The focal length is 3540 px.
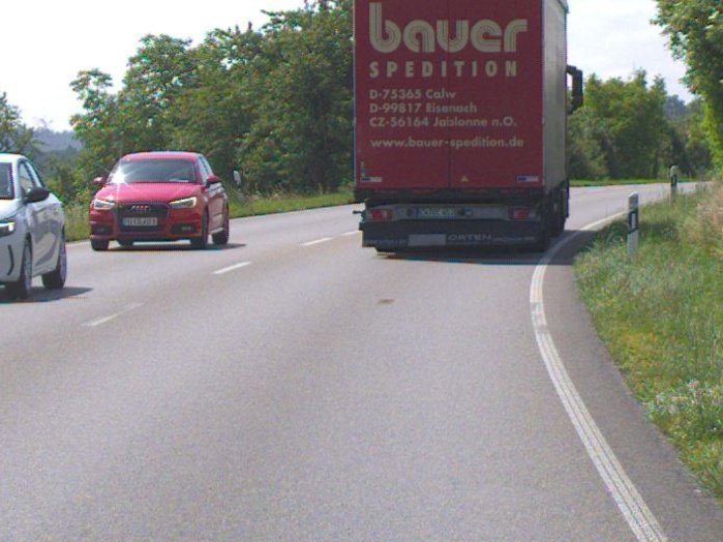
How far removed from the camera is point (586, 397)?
2171 centimetres

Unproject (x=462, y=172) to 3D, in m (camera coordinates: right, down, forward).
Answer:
(1.33, -1.28, 46.55)

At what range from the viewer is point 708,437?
18322 mm

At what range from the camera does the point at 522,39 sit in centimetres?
4638

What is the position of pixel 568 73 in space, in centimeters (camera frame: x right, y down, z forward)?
(271, -256, 4639)

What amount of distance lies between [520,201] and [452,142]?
3708 millimetres

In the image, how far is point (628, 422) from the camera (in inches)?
772

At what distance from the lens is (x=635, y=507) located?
15.2m

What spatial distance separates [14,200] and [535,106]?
12.0 meters

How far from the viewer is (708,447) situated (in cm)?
1797

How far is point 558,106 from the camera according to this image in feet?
152

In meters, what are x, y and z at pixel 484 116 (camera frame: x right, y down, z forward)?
(1.62, -2.01, 46.42)

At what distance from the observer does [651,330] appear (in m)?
28.3

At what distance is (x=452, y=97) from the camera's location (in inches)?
1830
